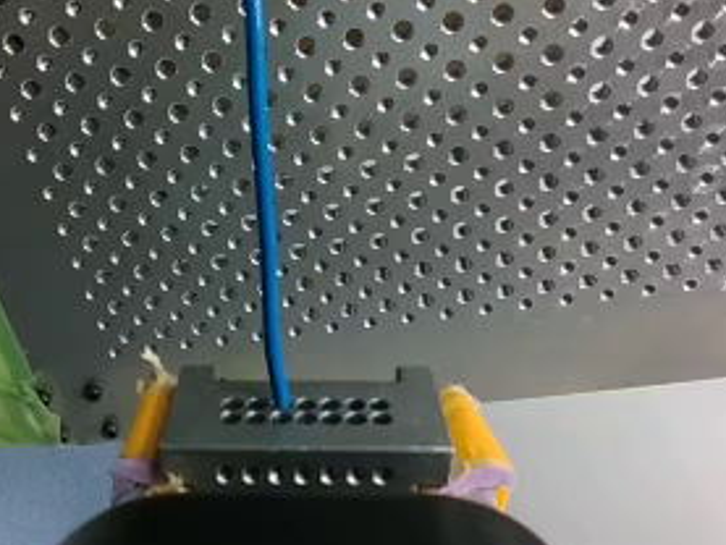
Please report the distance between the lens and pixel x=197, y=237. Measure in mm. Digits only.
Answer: 381
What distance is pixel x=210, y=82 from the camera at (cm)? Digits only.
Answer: 33.6
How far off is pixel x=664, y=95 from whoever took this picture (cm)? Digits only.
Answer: 35.2
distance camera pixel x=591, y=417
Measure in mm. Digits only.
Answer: 466
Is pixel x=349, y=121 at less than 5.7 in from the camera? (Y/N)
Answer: N
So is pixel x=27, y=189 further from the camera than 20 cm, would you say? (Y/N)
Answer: Y
